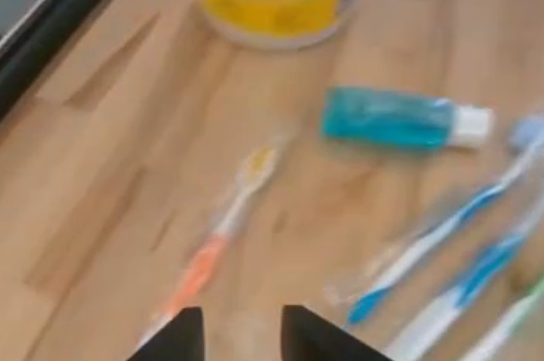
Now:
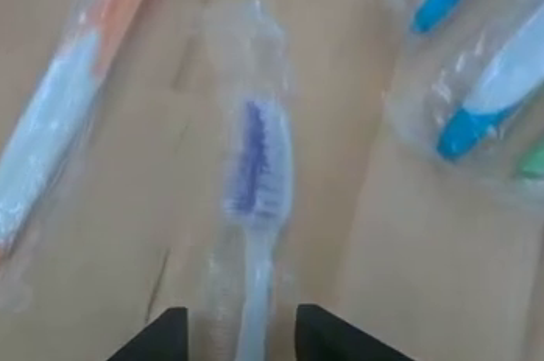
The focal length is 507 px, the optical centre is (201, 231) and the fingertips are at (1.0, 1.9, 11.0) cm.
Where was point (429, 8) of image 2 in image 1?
[356, 312]
